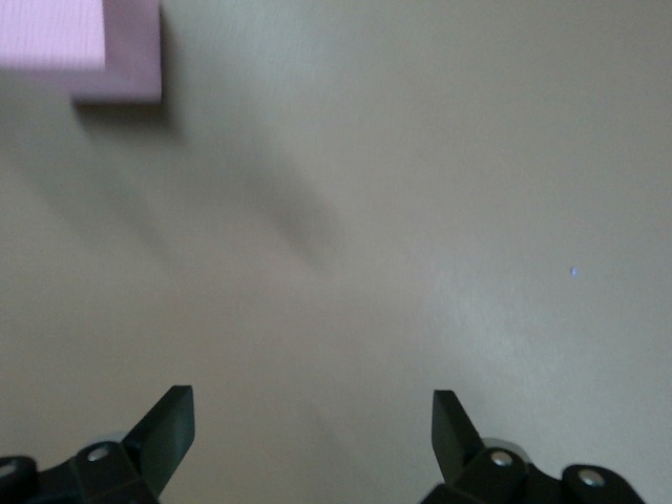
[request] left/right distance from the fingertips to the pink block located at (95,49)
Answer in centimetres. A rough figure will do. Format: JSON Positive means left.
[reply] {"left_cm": 11}
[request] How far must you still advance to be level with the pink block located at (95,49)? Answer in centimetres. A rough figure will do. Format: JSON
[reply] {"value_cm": 4}
